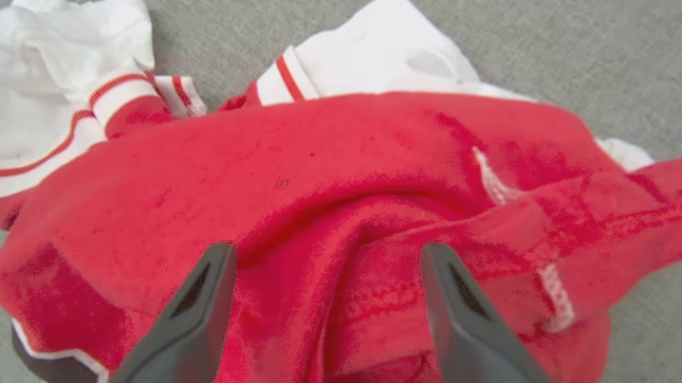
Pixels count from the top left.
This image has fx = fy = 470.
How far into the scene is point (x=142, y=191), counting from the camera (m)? 0.121 metres
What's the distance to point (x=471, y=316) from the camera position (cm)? 8.2 centimetres
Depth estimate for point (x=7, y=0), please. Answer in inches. 10.2 inches
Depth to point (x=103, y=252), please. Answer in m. 0.117 metres
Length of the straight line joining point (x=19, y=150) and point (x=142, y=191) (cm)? 10.6 centimetres
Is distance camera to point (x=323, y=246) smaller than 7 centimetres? No
